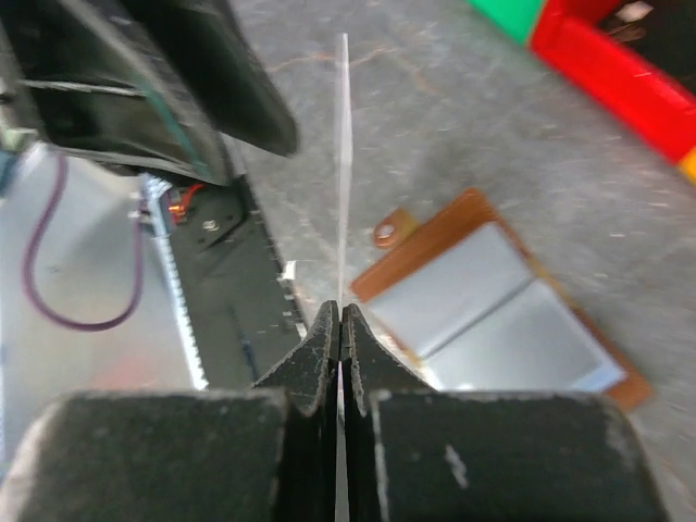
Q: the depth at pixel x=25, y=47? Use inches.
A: Around 5.4 in.
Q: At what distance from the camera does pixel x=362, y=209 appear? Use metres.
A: Around 0.345 m.
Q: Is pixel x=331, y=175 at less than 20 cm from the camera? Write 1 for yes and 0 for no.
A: 0
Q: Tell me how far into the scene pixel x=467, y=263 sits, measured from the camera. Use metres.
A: Around 0.282 m.
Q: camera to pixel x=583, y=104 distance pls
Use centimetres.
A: Around 27.7 cm.
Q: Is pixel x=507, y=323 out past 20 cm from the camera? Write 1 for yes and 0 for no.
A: 1
